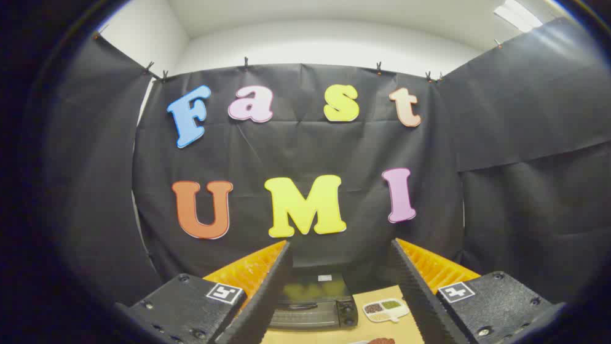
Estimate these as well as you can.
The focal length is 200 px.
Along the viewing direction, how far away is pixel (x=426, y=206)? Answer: 87.3 centimeters
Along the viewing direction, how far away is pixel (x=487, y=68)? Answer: 58.7 centimeters
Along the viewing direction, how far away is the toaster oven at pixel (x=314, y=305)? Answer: 44.5 centimeters
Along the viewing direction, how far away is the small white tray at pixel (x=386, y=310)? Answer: 53.6 centimeters
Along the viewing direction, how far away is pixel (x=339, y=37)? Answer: 130.3 centimeters
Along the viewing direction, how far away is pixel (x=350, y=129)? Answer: 96.7 centimeters
